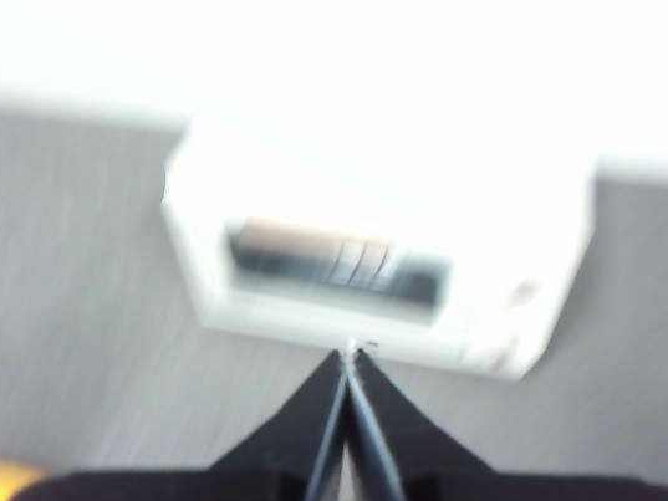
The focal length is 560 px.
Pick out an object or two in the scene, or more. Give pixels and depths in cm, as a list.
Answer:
- oven (377, 270): 52.2 cm

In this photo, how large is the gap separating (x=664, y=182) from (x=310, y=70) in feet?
1.69

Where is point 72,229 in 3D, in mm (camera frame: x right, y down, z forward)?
(-345, -28, 755)

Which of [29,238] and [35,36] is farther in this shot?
[35,36]

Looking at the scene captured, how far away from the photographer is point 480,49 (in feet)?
2.39

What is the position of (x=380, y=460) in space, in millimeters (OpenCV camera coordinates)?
(7, 32, 86)

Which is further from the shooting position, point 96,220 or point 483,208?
point 96,220

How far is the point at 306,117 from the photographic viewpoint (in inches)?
21.77

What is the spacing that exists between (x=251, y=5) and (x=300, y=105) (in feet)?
0.93

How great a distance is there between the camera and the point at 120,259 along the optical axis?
0.71 m

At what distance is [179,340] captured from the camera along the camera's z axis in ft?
2.06

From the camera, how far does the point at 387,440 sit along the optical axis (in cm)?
8.7

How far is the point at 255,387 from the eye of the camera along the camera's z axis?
586 mm

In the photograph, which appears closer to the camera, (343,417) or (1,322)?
(343,417)

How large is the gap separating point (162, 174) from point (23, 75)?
1.216 ft

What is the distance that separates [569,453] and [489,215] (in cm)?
24.8

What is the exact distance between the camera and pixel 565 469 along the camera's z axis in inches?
20.10

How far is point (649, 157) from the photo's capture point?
78.2 centimetres
